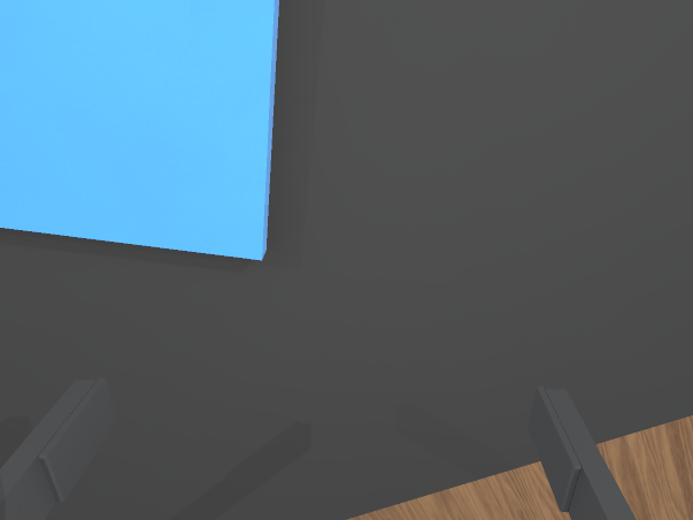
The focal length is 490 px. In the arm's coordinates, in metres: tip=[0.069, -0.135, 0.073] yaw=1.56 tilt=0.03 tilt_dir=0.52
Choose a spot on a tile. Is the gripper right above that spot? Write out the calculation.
Tile: at (138, 121)
Going straight down, the gripper lands at: (334, 289)
Gap right in the picture: about -0.051 m
Gap up in the picture: about 0.054 m
Picture right, in the arm's axes = (cos(yaw), sin(yaw)) = (cos(1.56), sin(1.56)) = (0.011, 1.000)
Picture up, in the arm's axes = (-sin(yaw), cos(yaw)) = (-1.000, 0.011)
Move = gap right * picture right + gap up * picture up = -0.051 * (0.011, 1.000) + 0.054 * (-1.000, 0.011) = (-0.055, -0.050) m
Target = tip + move = (0.069, -0.135) + (-0.055, -0.050) = (0.014, -0.185) m
Distance to move = sqrt((-0.055)^2 + (-0.050)^2) = 0.074 m
Lined up (within 0.02 m)? 0.074 >= 0.02, so no
